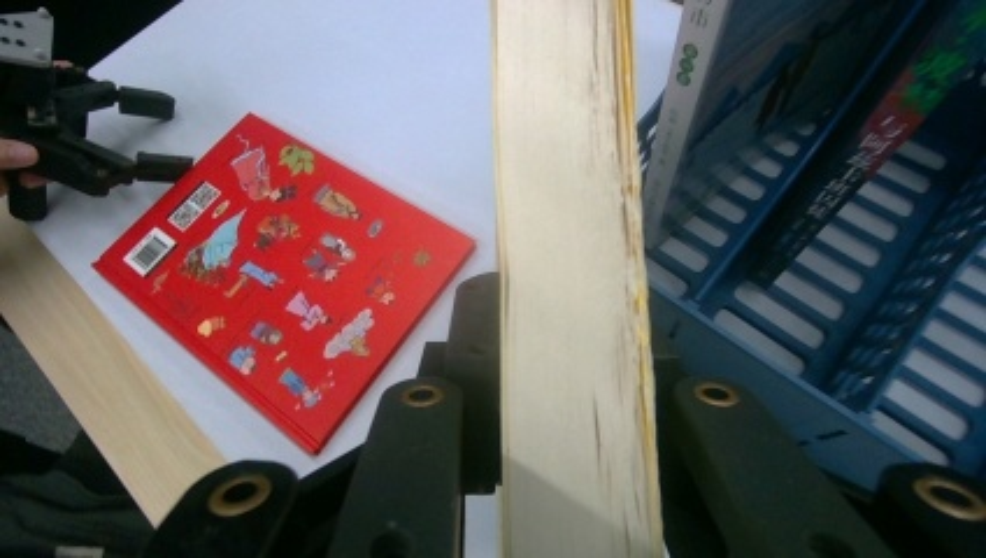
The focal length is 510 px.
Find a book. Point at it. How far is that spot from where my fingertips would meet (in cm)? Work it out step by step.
Where the fingertips would meet: at (532, 309), depth ≈ 11.2 cm
Book: at (284, 266), depth ≈ 36.8 cm
Ahead = object depth - fingertip depth = 36.8 - 11.2 = 25.6 cm
Right of the fingertips ≈ -16.0 cm
Down from the fingertips ≈ -1.6 cm
Total distance = sqrt(ahead^2 + right^2 + down^2) = sqrt(25.6^2 + (-16.0)^2 + (-1.6)^2) = 30.2 cm
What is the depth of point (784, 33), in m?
0.24
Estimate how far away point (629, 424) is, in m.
0.07
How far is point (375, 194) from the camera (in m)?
0.38
